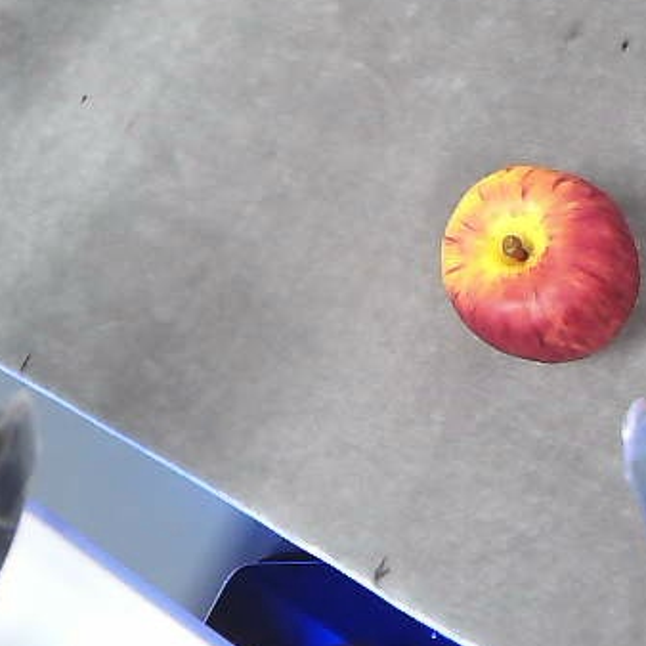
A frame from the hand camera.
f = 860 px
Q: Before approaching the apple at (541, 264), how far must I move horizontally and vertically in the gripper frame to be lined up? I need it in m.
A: 0.071 m right / 0.037 m down
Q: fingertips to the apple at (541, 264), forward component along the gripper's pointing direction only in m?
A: 0.161 m
